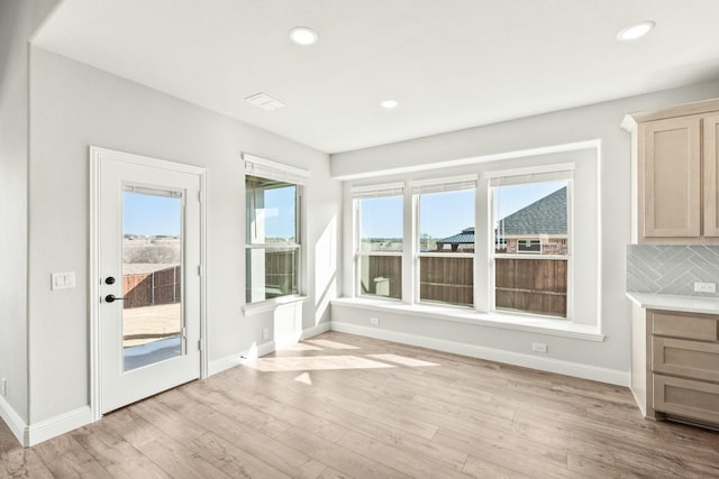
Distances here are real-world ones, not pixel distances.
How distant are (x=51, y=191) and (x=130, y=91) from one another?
1.05 m

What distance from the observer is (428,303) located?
15.4ft

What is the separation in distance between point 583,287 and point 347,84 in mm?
3257

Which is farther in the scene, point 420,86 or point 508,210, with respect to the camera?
point 508,210

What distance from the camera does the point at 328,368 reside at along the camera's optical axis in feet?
11.8

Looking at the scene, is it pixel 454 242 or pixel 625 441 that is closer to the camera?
pixel 625 441

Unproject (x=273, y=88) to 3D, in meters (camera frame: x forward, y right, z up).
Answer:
(2.93, -0.77, 1.36)

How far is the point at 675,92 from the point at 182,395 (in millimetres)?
5159

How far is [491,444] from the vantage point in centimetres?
228

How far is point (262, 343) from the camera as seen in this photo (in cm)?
400

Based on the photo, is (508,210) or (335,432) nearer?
(335,432)

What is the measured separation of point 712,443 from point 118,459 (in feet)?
13.1

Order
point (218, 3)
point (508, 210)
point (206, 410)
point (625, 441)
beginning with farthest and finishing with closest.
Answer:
point (508, 210), point (206, 410), point (625, 441), point (218, 3)

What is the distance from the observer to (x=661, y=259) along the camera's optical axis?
119 inches

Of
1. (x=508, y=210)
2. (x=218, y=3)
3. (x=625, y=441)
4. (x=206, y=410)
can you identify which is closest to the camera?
(x=218, y=3)

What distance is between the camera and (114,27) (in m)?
2.09

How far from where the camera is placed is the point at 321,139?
4387 millimetres

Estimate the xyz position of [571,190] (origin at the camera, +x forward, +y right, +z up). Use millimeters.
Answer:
(3670, 2373, 554)

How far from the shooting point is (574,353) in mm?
3367

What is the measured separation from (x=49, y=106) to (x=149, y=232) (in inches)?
44.2

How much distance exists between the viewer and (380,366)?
369 centimetres

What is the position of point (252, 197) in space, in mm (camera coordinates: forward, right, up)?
(3959, -1297, 502)

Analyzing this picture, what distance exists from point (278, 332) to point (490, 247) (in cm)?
293
